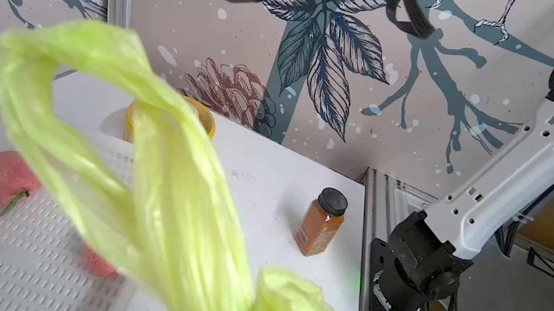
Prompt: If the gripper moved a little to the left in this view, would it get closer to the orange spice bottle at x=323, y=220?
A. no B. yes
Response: A. no

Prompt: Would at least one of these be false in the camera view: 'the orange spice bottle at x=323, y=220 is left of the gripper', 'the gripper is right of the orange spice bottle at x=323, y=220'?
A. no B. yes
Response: B. yes

